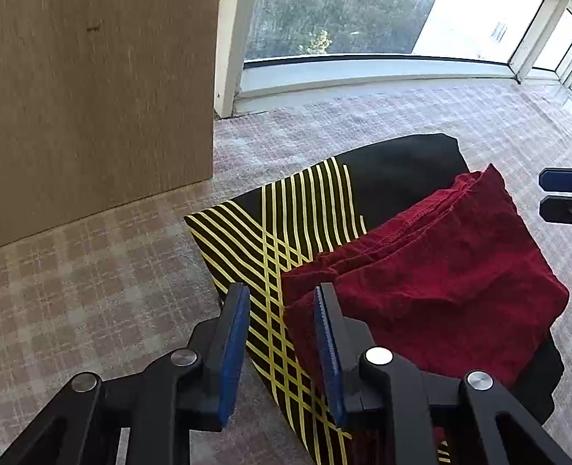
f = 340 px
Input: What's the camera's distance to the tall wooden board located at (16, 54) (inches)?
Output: 5
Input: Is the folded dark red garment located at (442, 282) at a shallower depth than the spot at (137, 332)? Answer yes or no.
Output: yes
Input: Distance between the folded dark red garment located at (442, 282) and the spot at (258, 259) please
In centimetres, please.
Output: 12
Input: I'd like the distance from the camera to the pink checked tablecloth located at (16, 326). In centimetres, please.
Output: 19
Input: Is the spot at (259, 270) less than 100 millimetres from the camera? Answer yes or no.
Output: no
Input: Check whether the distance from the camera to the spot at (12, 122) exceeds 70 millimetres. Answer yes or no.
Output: yes
